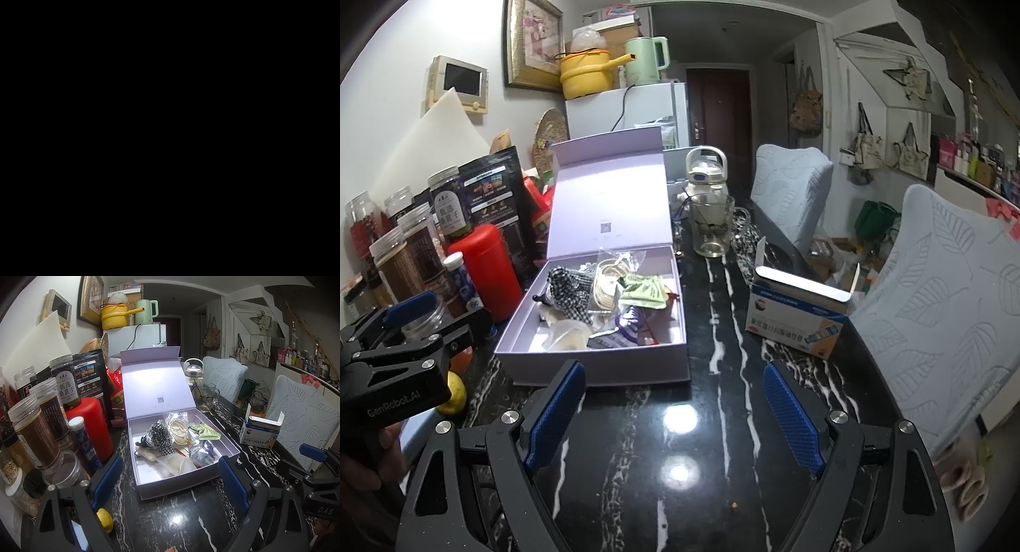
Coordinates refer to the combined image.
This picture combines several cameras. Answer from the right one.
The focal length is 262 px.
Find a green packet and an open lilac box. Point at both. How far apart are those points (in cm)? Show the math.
Green packet: pixel (646, 288), depth ~ 31.1 cm
Open lilac box: pixel (594, 370), depth ~ 25.8 cm
Difference across the image ~ 9.9 cm
Depth difference = 31.1 - 25.8 = 5.3 cm
Distance = sqrt(difference across the image**2 + depth difference**2) = sqrt(9.9**2 + 5.3**2) = 11.2 cm
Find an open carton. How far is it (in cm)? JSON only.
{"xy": [796, 310], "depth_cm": 27.1}
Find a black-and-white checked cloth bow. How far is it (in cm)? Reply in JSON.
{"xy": [566, 288], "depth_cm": 32.0}
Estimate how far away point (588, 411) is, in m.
0.247
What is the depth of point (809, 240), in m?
0.580
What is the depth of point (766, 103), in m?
2.652
